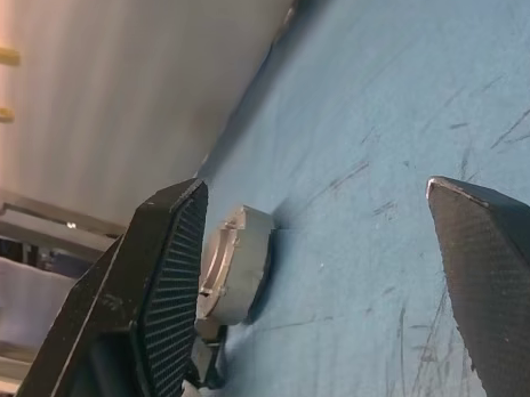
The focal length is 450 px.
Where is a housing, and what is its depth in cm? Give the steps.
Location: (238, 261)
Edges: (226, 325), (244, 206)
Size in the image = sqrt((244 - 226)^2 + (325 - 206)^2) = 120 px
Real size: about 9.8 cm
Distance = focal length * real size / size in the image = 450 * 9.8 / 120 = 36.8 cm
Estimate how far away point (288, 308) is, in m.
0.303
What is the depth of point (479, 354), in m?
0.081
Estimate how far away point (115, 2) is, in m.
0.663
